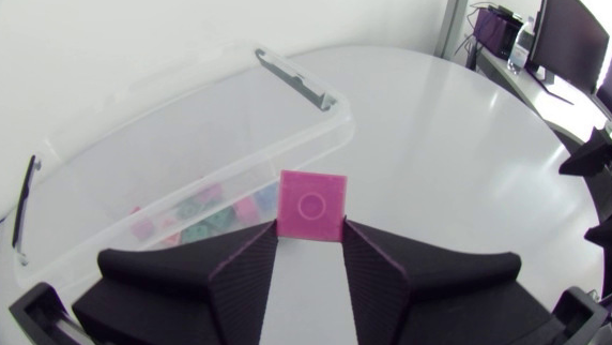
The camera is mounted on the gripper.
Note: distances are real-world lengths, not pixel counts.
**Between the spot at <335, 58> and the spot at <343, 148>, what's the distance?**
around 34.2 cm

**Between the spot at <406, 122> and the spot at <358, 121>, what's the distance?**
around 9.4 cm

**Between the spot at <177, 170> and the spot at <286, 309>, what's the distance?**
around 25.9 cm

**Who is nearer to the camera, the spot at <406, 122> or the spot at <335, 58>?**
the spot at <406, 122>

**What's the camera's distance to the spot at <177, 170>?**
around 34.3 cm

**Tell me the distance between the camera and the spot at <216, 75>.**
around 51.0 cm

